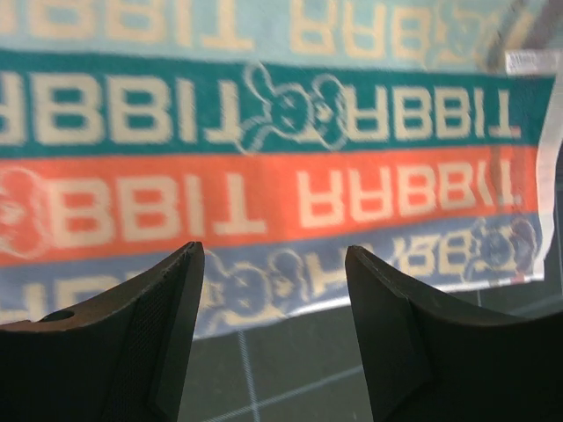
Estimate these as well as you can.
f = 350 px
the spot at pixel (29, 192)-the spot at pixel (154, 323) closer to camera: spot at pixel (154, 323)
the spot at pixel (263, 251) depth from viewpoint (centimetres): 24.5
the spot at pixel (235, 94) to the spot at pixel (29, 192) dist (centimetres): 13.9
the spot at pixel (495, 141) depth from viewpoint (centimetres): 30.4
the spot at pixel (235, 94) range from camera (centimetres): 23.4
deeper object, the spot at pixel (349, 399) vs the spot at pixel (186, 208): spot at pixel (349, 399)
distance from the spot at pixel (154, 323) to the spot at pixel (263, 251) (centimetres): 15.5
